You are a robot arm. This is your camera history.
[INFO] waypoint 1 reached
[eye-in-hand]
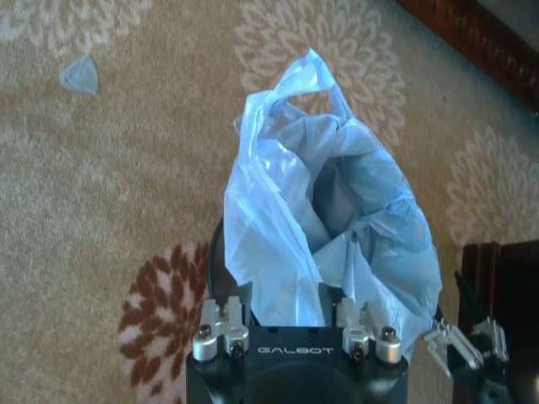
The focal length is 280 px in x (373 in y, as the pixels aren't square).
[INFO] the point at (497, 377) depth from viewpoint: 34.3 cm
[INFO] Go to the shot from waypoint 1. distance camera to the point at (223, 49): 57.2 cm
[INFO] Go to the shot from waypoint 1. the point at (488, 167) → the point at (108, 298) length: 93.1 cm
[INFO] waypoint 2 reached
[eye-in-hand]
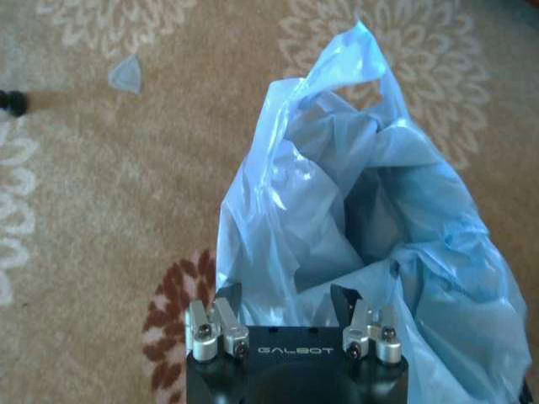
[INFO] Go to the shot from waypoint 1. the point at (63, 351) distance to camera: 39.9 cm
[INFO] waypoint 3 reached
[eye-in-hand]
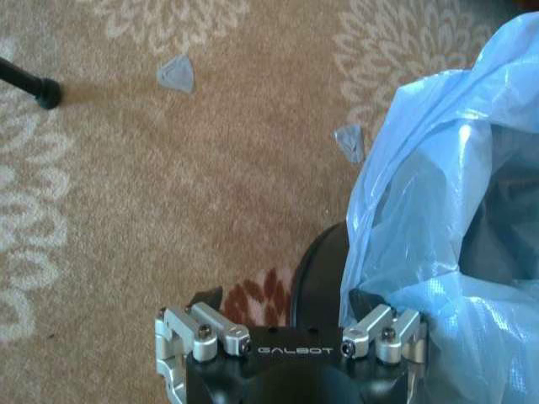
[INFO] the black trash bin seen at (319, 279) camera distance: 37.9 cm
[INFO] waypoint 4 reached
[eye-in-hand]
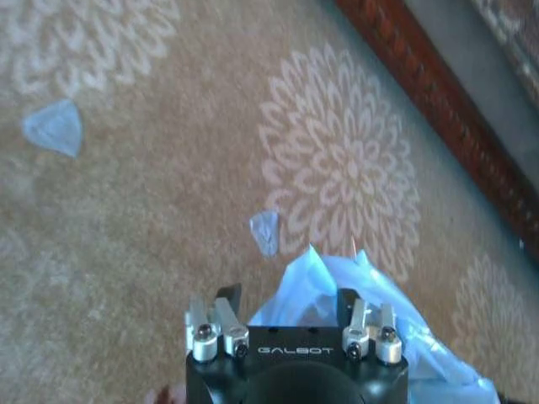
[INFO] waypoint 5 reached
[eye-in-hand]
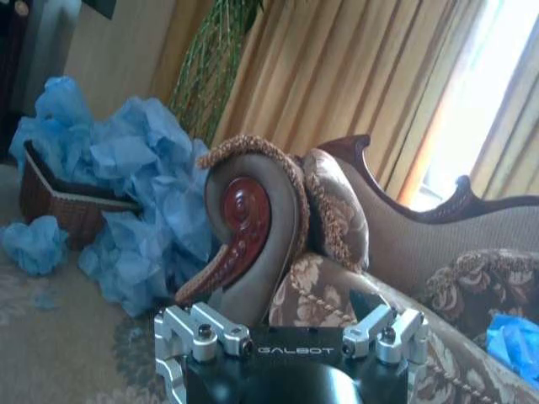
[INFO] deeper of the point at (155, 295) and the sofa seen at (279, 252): the point at (155, 295)
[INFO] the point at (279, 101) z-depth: 214.5 cm
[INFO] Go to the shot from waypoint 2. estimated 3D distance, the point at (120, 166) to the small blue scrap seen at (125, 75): 13.2 cm
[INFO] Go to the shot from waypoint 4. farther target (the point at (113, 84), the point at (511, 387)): the point at (511, 387)
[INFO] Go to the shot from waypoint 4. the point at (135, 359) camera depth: 33.5 cm
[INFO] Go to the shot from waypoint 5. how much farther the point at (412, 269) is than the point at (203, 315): 128.7 cm
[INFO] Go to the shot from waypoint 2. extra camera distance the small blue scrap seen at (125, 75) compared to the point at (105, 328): 7.8 cm
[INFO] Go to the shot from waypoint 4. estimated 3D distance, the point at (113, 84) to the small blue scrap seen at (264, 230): 27.3 cm
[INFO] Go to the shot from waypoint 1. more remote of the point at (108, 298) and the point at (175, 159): the point at (175, 159)
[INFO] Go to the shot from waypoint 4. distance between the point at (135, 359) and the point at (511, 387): 92.3 cm
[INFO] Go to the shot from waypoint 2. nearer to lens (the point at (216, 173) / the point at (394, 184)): the point at (394, 184)
